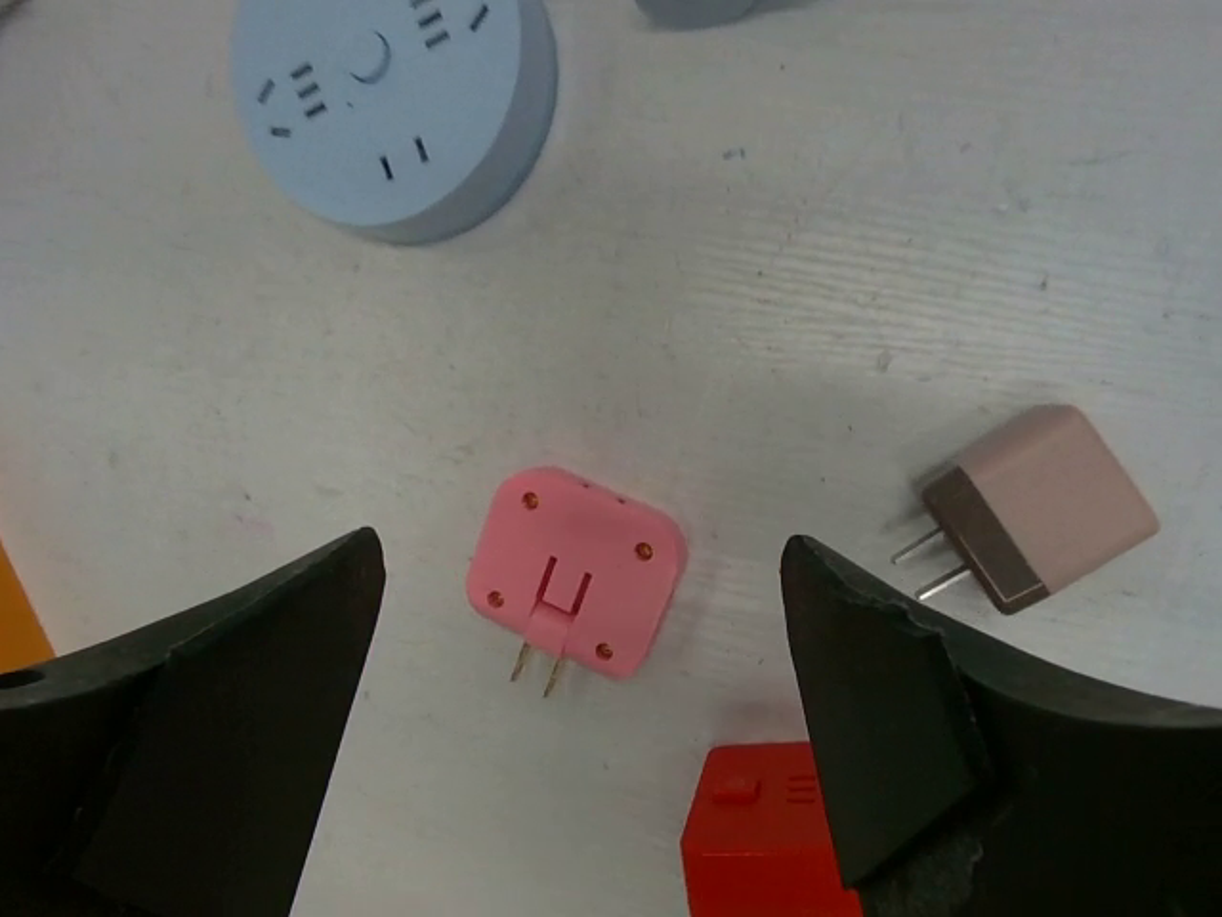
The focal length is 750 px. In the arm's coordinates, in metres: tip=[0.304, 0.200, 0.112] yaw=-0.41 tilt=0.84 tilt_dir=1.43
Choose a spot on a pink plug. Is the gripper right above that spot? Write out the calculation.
Pink plug: at (579, 564)
Where the gripper would land: (679, 496)
Gap right in the picture ≈ -0.029 m
Gap up in the picture ≈ -0.021 m
Picture right, in the arm's axes = (cos(yaw), sin(yaw)) = (cos(-0.41), sin(-0.41)) = (0.917, -0.399)
Picture up, in the arm's axes = (-sin(yaw), cos(yaw)) = (0.399, 0.917)
Move = gap right · picture right + gap up · picture up = -0.029 · (0.917, -0.399) + (-0.021) · (0.399, 0.917) = (-0.035, -0.008) m
Goal = tip + move = (0.304, 0.200) + (-0.035, -0.008) = (0.269, 0.192) m
Length of the move = √((-0.035)² + (-0.008)²) = 0.036 m
Lined up (within 0.02 m)? 0.036 ≥ 0.02, so no
